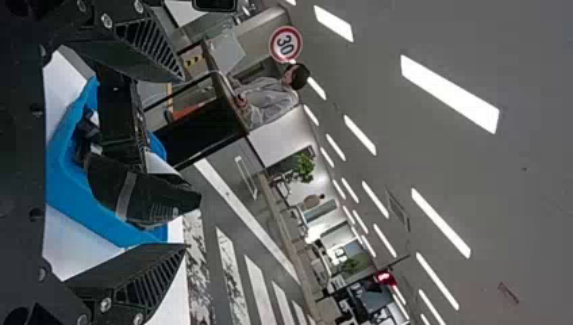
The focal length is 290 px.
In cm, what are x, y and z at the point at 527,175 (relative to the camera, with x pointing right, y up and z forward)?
(190.3, -11.4, 233.8)

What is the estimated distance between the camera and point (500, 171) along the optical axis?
2.631 m

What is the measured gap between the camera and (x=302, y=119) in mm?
6942

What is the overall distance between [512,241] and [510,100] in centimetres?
161.5

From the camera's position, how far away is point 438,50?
8.788 ft

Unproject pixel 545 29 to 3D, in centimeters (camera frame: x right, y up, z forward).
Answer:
(148.2, 76.9, 170.2)

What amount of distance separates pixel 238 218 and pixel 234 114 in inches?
114.33

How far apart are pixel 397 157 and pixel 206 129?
145.20 inches

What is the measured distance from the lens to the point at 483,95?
2.405 m

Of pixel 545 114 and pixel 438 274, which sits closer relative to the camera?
pixel 545 114

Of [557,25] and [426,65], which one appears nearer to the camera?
[557,25]

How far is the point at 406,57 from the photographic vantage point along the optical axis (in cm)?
308.7

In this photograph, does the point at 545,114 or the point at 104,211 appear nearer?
the point at 104,211

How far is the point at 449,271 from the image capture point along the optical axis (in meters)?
5.142

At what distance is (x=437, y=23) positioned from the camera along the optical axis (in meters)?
2.537

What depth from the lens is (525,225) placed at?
2659 millimetres

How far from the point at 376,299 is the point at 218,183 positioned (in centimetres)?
535.0
